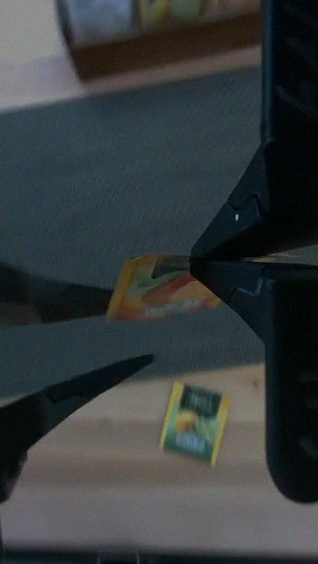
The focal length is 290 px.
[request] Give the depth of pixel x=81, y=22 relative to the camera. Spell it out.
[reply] Twelve inches
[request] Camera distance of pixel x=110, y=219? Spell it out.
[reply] Fourteen inches
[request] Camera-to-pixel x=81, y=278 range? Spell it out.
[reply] Fourteen inches
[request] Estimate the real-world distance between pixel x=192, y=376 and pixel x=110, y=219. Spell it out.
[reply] Eight inches
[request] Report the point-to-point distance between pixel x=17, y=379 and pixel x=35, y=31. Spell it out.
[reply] Seventeen inches
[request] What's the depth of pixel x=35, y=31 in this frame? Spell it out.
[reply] Fifteen inches
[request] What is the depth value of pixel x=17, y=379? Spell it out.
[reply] Thirteen inches
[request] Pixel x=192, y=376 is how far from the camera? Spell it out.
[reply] Thirteen inches
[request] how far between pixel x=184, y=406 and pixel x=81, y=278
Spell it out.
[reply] Seven inches
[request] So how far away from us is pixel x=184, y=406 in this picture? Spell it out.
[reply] Thirteen inches
